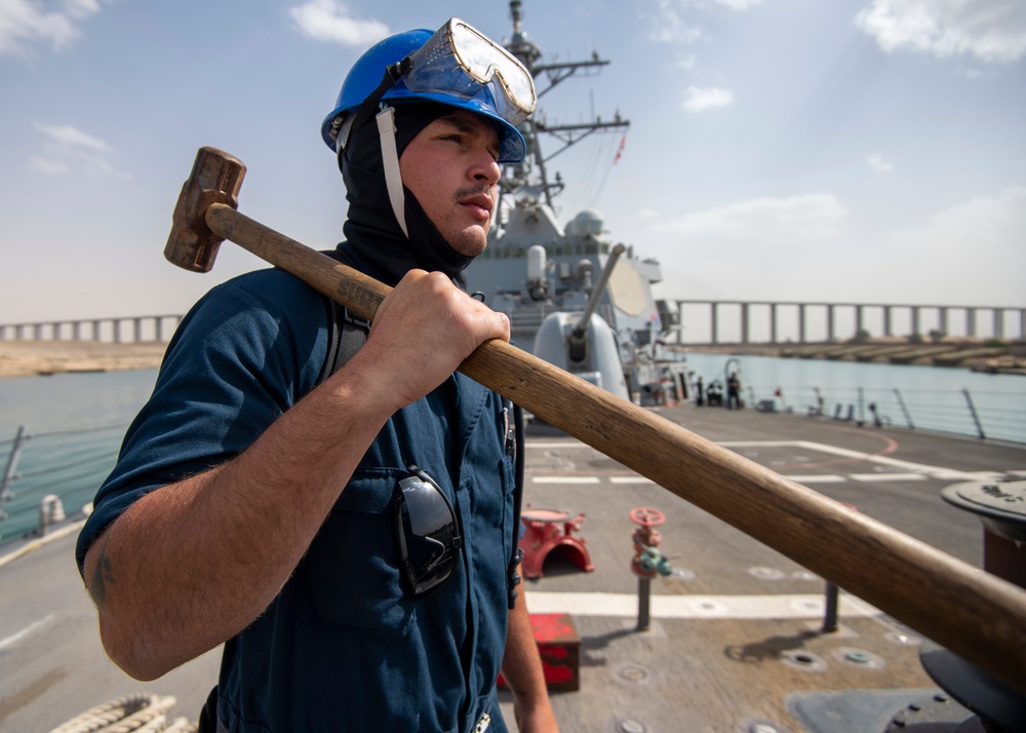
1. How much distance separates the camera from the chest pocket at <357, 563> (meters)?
0.655
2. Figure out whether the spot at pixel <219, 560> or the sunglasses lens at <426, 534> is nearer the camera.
spot at pixel <219, 560>
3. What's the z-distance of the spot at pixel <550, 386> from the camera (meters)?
0.638
